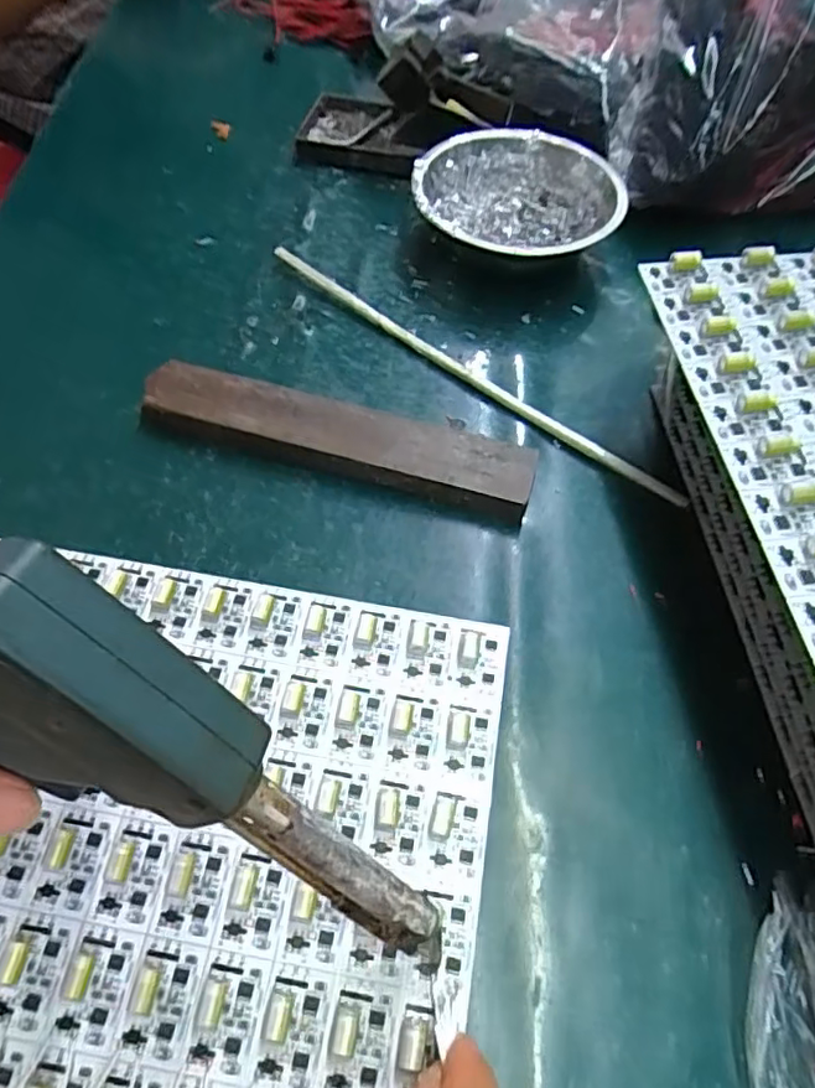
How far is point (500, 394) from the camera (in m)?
0.388
